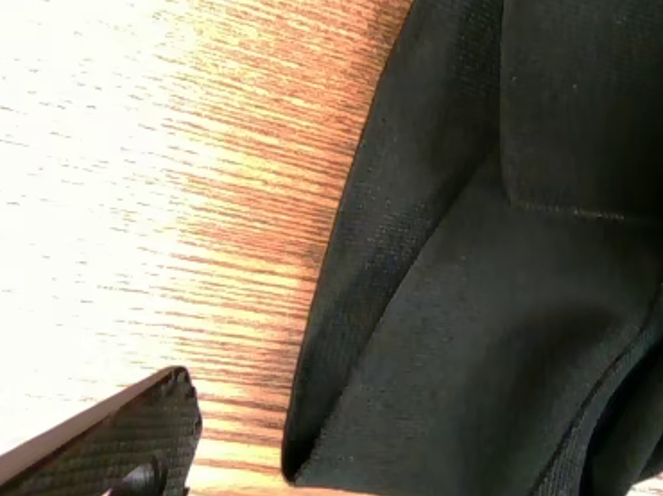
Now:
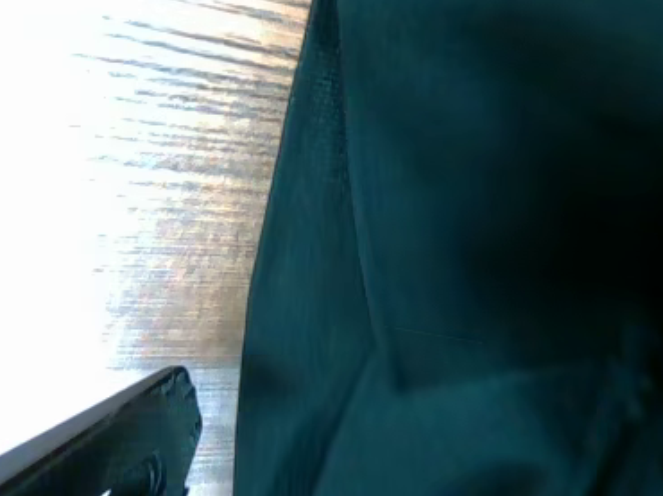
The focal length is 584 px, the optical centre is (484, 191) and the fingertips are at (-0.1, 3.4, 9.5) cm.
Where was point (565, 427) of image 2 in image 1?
[643, 283]
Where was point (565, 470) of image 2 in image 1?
[636, 322]
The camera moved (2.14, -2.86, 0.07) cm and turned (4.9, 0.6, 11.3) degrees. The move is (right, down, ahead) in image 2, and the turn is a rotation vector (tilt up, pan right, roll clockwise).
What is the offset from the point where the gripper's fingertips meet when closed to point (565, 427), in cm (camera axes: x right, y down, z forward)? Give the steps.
In image 1: (643, 283)
Lens distortion: small
With the camera's turn undone = (643, 283) rotated by (-4.9, -0.6, -11.3) degrees = (659, 301)
Parallax in y = 301 - 427 = -126 px
Pixels from centre = 301 - 191 = 110 px
Depth = (focal length * move down - pixels from centre * move ahead) / parallax = (584 * (-2.86) - 110 * 0.07) / (-126) = (-1670.24 - 7.7) / (-126) = -1677.94 / (-126) = 13.3 cm
Right of the camera = (x - centre x) * depth / focal length = (565 - 484) * 13.3 / 584 = 1.8 cm
Down from the camera = (y - centre y) * depth / focal length = (427 - 191) * 13.3 / 584 = 5.4 cm
From the fingertips = (right, down, depth) - fingertips = (1.8, 5.4, 13.3) - (-0.1, 3.4, 9.5) = (1.9, 2.0, 3.8) cm
If I closed now, would that point be between the fingertips? no
